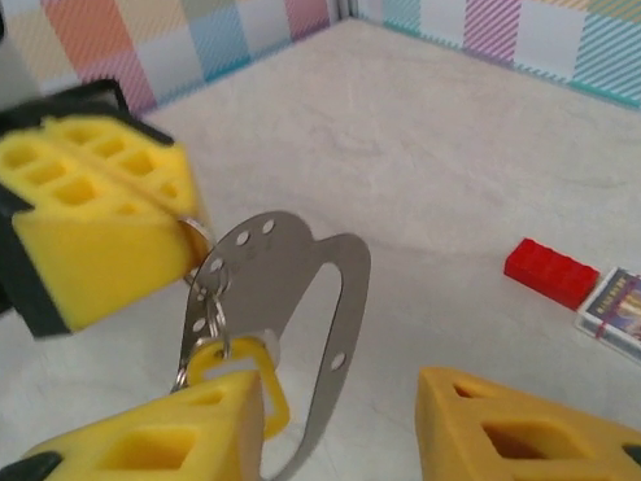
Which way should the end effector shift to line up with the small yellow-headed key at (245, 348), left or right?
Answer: left
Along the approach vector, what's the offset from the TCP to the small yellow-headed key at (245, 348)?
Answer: 3.1 centimeters
